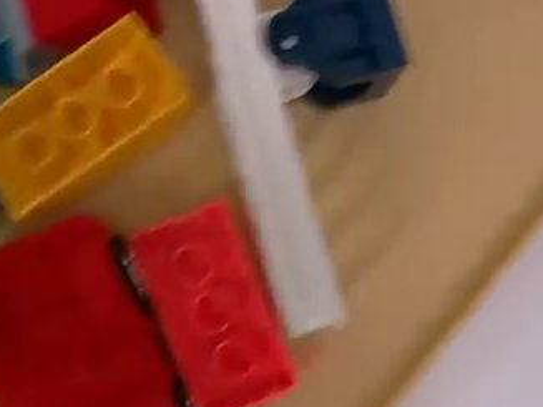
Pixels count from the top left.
1. distance camera the tray seen at (455, 185)
Give it in cm. Tell me briefly.
About 21.4 centimetres.
2. What depth does the camera see the orange brick seen at (82, 117) at, in cm? Tell me briefly.
Looks like 19.8 centimetres.
3. How far from the camera would you say pixel (392, 82) is, in cm? Answer in a sentence.
It's roughly 20.5 centimetres from the lens.
4. What's the spatial distance between the orange brick seen at (82, 117) and the tray seen at (455, 185), in cm? Tell me briefly.
Best guess: 12.0 centimetres.
5. Guess how far pixel (319, 401) is from the lens. Give it in cm. Answer in a sentence.
Its depth is about 20.7 centimetres.
6. If you measured straight from pixel (392, 82) to pixel (319, 401) with a ruler, what would you get, in cm? Tell me briefly.
About 10.4 centimetres, straight-line.
7. Need the closer of pixel (417, 138) and pixel (261, 153) to the camera. Answer in a sentence.
That would be pixel (261, 153).
